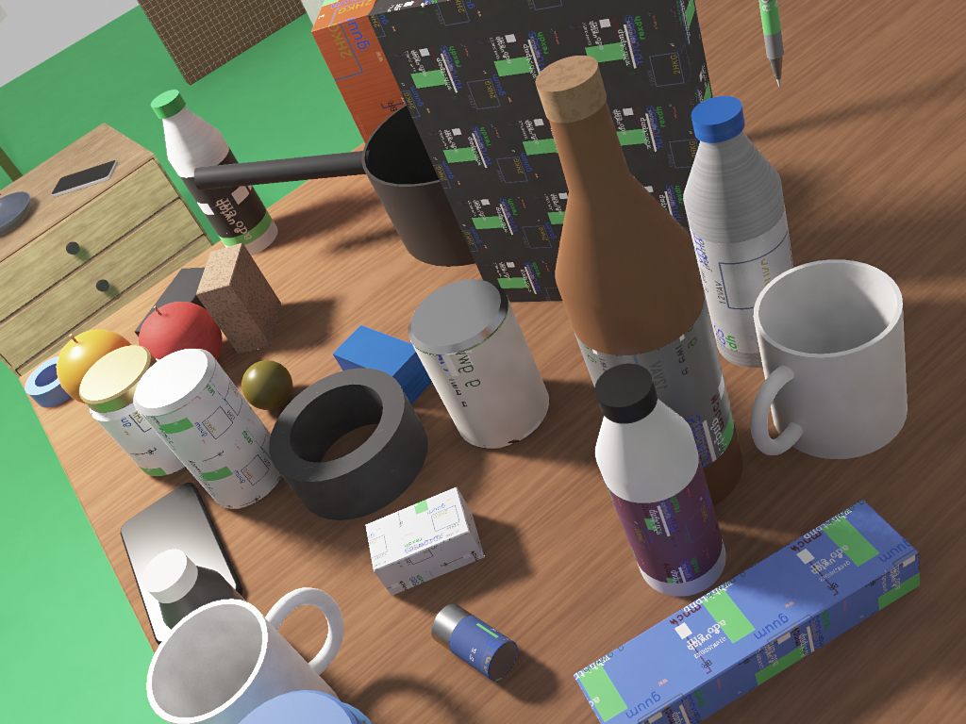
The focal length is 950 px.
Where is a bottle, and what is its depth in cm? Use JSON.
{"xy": [657, 485], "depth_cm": 50.1}
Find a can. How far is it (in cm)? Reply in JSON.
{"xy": [208, 427], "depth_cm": 69.1}
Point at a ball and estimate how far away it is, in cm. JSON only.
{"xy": [267, 385], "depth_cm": 79.7}
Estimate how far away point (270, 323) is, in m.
0.901
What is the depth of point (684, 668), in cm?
50.6
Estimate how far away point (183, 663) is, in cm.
56.3
